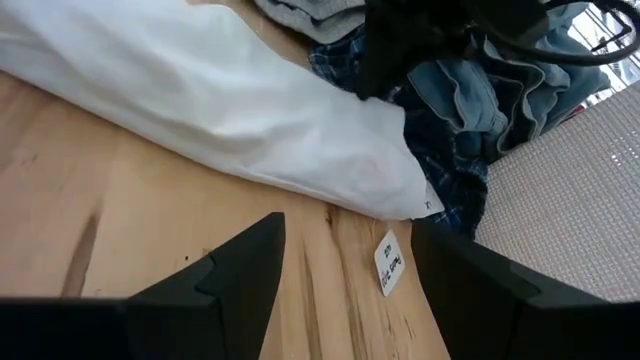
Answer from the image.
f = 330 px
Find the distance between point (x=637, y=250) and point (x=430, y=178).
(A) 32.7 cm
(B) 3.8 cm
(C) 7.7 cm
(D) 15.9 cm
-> D
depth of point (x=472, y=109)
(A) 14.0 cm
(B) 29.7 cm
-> B
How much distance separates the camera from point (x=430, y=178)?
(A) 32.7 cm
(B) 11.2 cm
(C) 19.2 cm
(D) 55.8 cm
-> A
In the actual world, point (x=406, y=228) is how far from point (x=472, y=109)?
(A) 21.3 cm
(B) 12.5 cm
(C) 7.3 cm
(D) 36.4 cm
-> B
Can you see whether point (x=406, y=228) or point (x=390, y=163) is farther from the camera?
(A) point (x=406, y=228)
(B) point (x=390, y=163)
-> A
